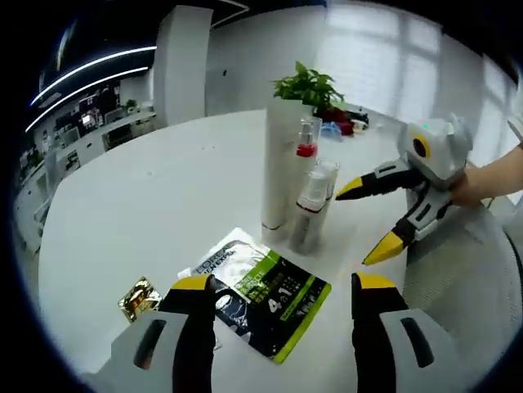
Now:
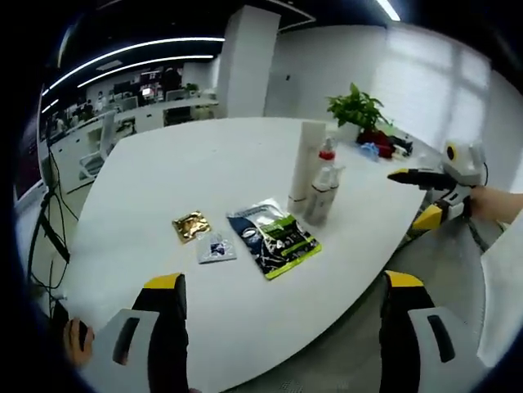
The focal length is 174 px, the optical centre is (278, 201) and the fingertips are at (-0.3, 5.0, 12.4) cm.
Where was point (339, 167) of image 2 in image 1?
[333, 167]
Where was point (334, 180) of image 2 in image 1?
[329, 187]
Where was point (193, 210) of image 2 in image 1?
[138, 279]
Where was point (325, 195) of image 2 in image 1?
[320, 213]
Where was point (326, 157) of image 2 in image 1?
[305, 153]
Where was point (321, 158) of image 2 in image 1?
[299, 156]
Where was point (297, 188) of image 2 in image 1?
[273, 211]
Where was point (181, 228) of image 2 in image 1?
[132, 313]
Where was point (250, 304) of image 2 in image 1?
out of view
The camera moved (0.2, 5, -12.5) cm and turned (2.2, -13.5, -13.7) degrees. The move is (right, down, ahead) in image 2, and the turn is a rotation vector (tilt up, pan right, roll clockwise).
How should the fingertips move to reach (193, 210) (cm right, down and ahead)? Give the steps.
Same point in image 1: (138, 279)
Lens distortion: too large to triangulate
Depth ≈ 32.6 cm
Right of the camera ≈ -17.5 cm
Down from the camera ≈ 1.7 cm
Offset = (right, down, depth) - fingertips = (-17.5, 1.7, 32.6) - (-0.3, 5.0, 12.4) = (-17.2, -3.3, 20.2) cm
Between the fingers? no
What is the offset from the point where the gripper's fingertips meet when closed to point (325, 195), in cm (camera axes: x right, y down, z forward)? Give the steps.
Same point in image 1: (320, 213)
Lens distortion: small
With the camera's turn undone = (320, 213) rotated by (-2.2, 13.5, 13.7) degrees = (361, 237)
Shift in y = 237 - 195 = 42 px
Pixels from centre = 237 - 201 = 36 px
Depth = (focal length × move down - pixels from centre × move ahead) / shift = (174 × 5 - 36 × (-12.5)) / 42 = (870 - (-450)) / 42 = 1320 / 42 = 31.4 cm
Right of the camera ≈ 8.8 cm
Down from the camera ≈ -1.2 cm
Offset = (right, down, depth) - fingertips = (8.8, -1.2, 31.4) - (-0.3, 5.0, 12.4) = (9.1, -6.2, 19.0) cm
Between the fingers? no
